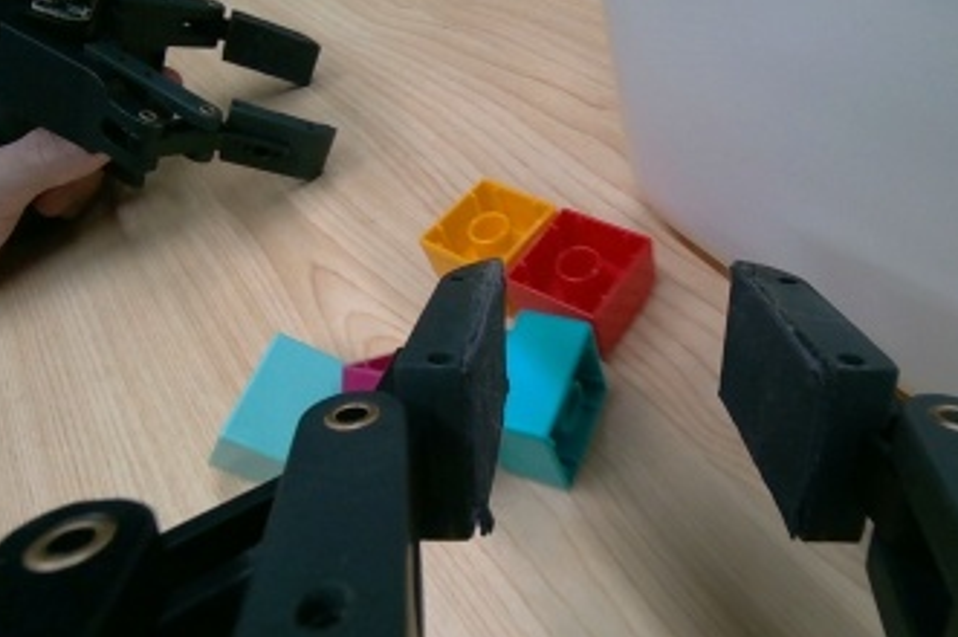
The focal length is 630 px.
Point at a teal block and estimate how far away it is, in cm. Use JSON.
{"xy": [557, 377], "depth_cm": 14.5}
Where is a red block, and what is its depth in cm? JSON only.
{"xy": [583, 273], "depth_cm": 18.3}
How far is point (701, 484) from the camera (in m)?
0.155
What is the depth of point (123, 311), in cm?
23.5
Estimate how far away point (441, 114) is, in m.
0.276
